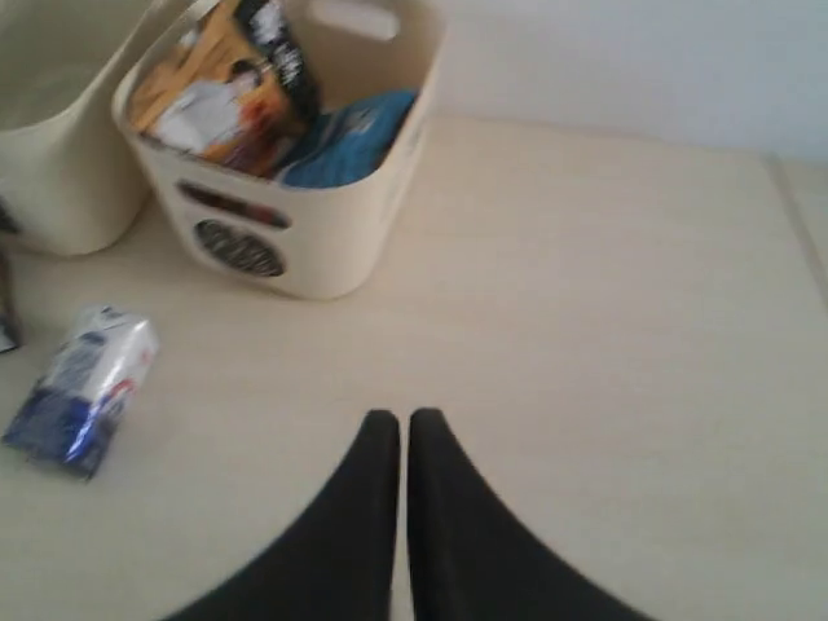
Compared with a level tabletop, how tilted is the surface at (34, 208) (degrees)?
82
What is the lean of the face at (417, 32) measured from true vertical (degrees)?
2
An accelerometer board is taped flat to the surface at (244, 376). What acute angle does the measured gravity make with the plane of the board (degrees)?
90
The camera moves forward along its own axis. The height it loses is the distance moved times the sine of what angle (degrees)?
57
